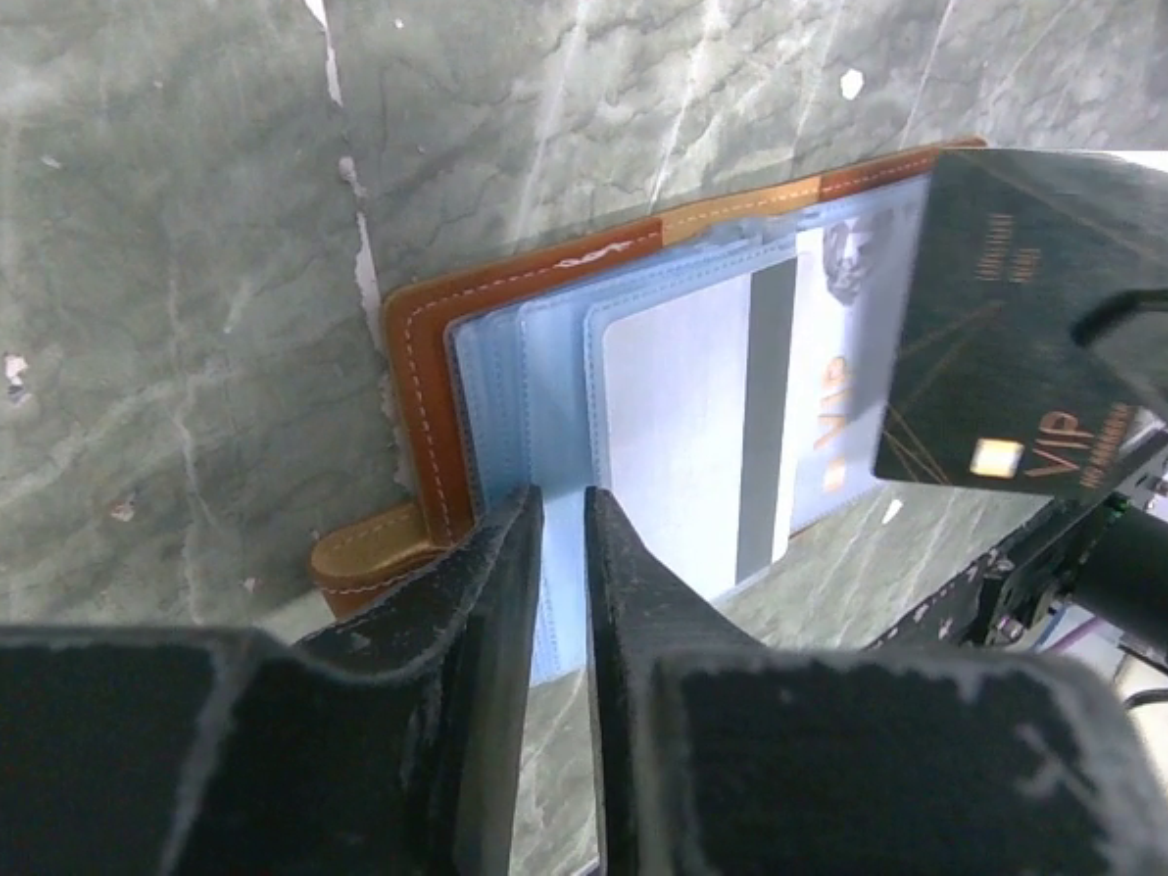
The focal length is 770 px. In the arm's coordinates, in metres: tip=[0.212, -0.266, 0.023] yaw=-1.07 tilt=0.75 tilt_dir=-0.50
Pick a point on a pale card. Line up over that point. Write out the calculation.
Pale card: pixel (684, 438)
Spot straight below the gripper: (574, 489)
Gap right in the image ≈ 0.026 m
Gap up in the image ≈ 0.005 m
Image right, in the arm's axes = (cos(yaw), sin(yaw)) = (cos(-1.07), sin(-1.07)) = (0.480, -0.877)
Image up, in the arm's axes = (-sin(yaw), cos(yaw)) = (0.877, 0.480)
Move = gap right · image right + gap up · image up = 0.026 · (0.480, -0.877) + 0.005 · (0.877, 0.480) = (0.017, -0.020) m
New position = tip + move = (0.212, -0.266) + (0.017, -0.020) = (0.229, -0.286) m
Distance to move = √(0.017² + (-0.020)²) = 0.026 m
Lined up before the move (within 0.02 m)? 0.026 ≥ 0.02, so no
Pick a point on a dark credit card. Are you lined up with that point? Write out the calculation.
Dark credit card: pixel (1035, 320)
Spot straight below the gripper: (574, 489)
Gap right in the image ≈ 0.089 m
Gap up in the image ≈ 0.028 m
Image right, in the arm's axes = (cos(yaw), sin(yaw)) = (cos(-1.07), sin(-1.07)) = (0.480, -0.877)
Image up, in the arm's axes = (-sin(yaw), cos(yaw)) = (0.877, 0.480)
Move = gap right · image right + gap up · image up = 0.089 · (0.480, -0.877) + 0.028 · (0.877, 0.480) = (0.067, -0.065) m
New position = tip + move = (0.212, -0.266) + (0.067, -0.065) = (0.279, -0.331) m
Distance to move = √(0.067² + (-0.065)²) = 0.093 m
Lined up (within 0.02 m)? 0.093 ≥ 0.02, so no
